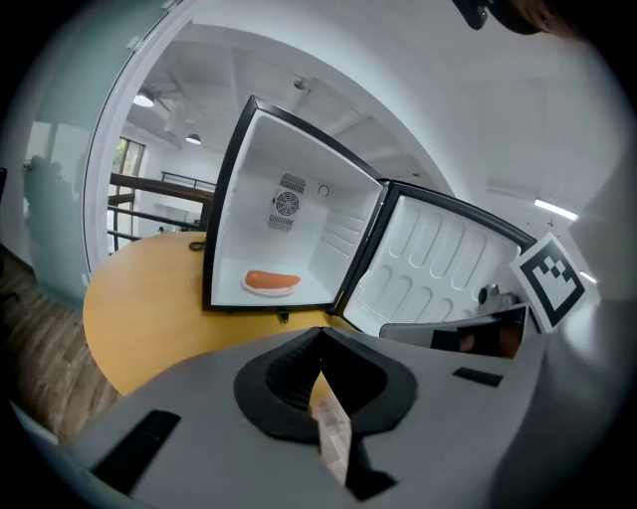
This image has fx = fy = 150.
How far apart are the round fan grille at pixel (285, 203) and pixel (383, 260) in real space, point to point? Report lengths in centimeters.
Looks like 36.5 centimeters.
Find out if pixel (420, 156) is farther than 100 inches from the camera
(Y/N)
N
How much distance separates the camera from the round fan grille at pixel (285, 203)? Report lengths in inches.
The depth is 19.3 inches.
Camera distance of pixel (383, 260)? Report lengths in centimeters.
It's roughly 39.8 centimeters from the lens.
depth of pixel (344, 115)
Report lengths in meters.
Looks like 2.511 meters.
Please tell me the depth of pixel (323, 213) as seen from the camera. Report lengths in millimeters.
About 581 millimeters.
